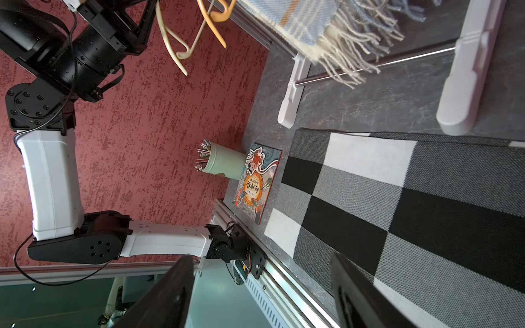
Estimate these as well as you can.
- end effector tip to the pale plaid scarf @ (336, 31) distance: 11.7 in
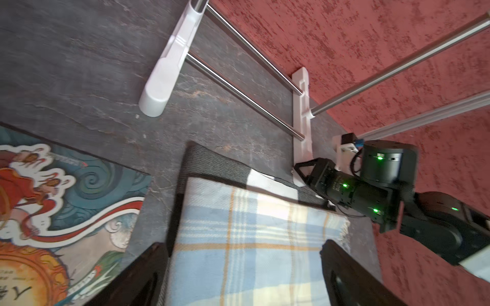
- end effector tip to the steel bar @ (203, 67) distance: 13.2 in
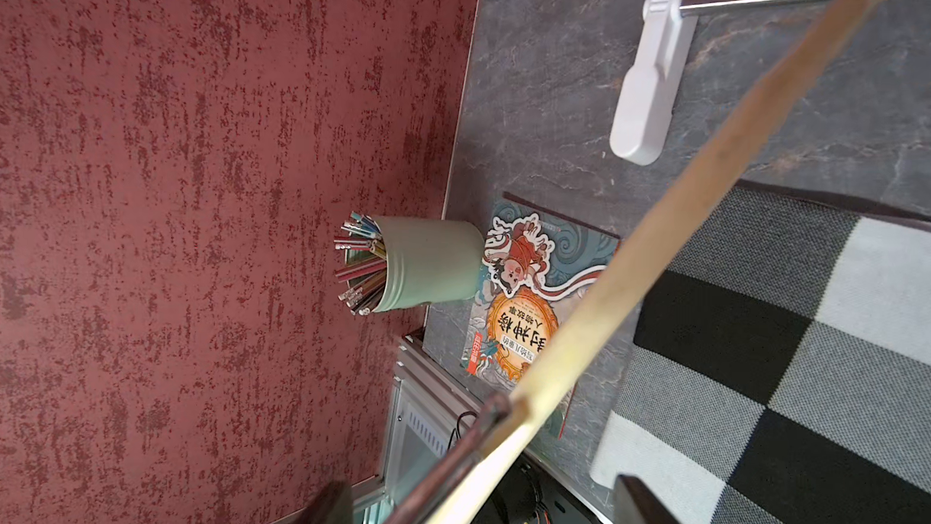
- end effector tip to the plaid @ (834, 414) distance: 13.0 in
